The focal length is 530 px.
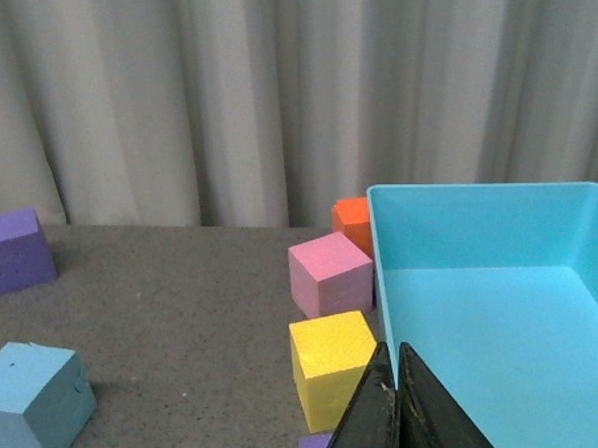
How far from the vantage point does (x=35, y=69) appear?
609mm

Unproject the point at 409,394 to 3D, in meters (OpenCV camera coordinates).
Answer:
(0.017, 0.027, 0.081)

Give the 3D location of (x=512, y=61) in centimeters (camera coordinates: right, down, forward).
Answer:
(23.8, -18.2, 57.7)

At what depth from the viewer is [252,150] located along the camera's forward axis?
624 millimetres

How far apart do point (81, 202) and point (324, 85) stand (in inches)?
13.37

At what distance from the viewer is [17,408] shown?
35.8 cm

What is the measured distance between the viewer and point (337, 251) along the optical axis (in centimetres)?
50.0

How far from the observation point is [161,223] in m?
0.680

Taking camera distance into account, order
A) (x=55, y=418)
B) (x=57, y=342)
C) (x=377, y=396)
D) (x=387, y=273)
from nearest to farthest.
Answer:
1. (x=377, y=396)
2. (x=55, y=418)
3. (x=57, y=342)
4. (x=387, y=273)

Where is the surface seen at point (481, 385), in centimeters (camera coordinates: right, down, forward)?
(15.3, 13.5, 42.7)

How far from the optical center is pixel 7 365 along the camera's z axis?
0.394 m

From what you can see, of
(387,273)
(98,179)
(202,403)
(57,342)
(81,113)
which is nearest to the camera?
(202,403)

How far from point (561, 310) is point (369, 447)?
1.643 feet

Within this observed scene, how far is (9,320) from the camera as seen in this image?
53.7 centimetres

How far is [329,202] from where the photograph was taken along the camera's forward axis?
2.291 feet

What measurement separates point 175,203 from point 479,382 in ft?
1.368

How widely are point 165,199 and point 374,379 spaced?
1.987 feet

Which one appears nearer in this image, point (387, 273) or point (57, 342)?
point (57, 342)

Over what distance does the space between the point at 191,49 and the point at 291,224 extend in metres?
0.254

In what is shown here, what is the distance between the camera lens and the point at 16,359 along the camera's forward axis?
15.64 inches

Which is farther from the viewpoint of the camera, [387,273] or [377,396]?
[387,273]

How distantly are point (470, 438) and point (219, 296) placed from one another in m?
0.495

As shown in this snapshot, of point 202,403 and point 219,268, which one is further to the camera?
point 219,268
